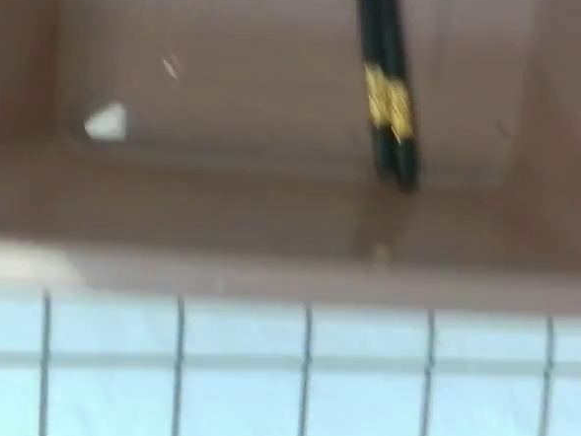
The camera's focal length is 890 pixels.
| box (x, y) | (274, 284) |
